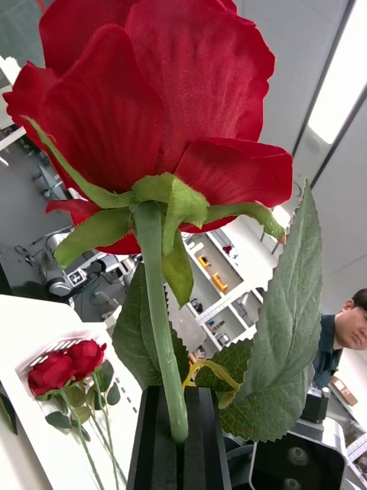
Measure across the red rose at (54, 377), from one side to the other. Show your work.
Actual span ~ 5.7 cm
Edge pixels: (42, 362), (62, 387)
Span in the image = sqrt((62 - 42)**2 + (387 - 362)**2) = 32 px
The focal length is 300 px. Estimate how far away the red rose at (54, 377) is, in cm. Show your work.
Distance from the camera = focal length * actual span / span in the image = 300 * 5.7 / 32 = 53.4 cm
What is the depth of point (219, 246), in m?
5.787
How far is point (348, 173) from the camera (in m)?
2.871
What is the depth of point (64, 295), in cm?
228.1
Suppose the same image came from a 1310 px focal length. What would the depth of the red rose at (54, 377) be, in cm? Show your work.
Distance from the camera = focal length * actual span / span in the image = 1310 * 5.7 / 32 = 233.3 cm
